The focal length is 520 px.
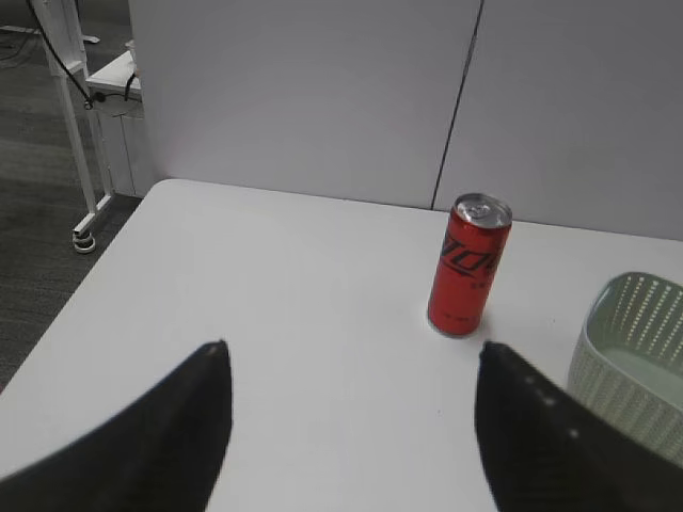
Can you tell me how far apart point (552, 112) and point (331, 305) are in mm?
345

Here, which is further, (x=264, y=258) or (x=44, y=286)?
(x=44, y=286)

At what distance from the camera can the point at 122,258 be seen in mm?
607

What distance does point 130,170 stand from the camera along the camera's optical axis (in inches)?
61.46

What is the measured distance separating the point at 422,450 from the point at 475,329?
154 mm

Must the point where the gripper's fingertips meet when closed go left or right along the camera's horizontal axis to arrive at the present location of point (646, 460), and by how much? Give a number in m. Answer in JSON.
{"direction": "right", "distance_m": 0.040}

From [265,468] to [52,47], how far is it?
1.058 meters

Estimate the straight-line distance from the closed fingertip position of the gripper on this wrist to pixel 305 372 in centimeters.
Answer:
39.3

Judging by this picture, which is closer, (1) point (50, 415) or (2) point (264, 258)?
(1) point (50, 415)

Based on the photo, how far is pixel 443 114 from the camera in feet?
2.095

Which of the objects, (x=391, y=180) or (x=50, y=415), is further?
(x=391, y=180)

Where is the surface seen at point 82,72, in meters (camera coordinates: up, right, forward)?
(0.405, -0.627, 1.264)

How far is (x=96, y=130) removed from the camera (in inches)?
58.41

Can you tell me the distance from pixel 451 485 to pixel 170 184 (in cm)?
52.6

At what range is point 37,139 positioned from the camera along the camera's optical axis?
1928 millimetres

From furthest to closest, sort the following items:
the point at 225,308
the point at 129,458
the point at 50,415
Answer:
the point at 225,308 > the point at 50,415 > the point at 129,458

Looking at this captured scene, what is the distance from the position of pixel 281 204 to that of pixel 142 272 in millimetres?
202

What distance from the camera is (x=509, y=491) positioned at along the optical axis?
9.9cm

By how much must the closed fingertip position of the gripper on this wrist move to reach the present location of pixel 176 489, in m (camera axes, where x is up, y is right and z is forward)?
(-0.008, -0.030, -0.033)

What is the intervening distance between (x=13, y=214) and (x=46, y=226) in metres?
0.129

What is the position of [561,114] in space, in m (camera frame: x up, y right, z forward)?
(0.149, 0.256, 0.622)

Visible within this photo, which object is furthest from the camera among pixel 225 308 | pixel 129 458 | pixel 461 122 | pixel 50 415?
pixel 461 122

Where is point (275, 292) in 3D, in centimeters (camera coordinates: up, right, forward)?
(-5.7, -7.6, 57.9)

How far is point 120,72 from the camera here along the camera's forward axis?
1.275 metres

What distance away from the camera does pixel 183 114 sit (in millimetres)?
684

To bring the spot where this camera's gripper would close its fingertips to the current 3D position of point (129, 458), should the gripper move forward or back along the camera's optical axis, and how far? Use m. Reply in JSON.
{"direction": "back", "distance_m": 0.047}

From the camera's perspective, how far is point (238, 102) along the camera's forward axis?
2.177 feet
